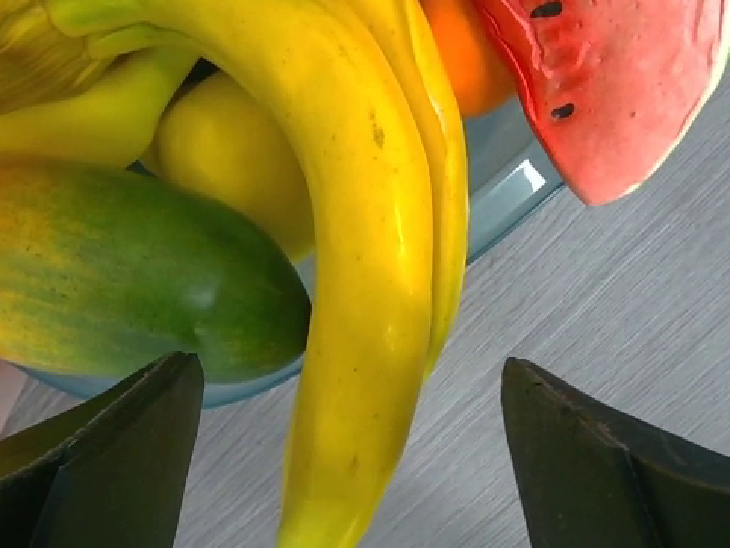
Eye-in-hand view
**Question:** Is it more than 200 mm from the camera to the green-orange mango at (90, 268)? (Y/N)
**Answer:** N

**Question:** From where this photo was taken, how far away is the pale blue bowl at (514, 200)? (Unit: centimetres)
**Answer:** 18.3 cm

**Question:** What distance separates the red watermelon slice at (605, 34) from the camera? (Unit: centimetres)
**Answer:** 13.9 cm

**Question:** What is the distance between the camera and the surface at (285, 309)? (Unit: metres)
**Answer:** 0.165 m

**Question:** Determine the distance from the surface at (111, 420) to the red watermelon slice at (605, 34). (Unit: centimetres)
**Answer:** 13.3 cm

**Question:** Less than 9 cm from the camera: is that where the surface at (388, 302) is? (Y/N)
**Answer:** N

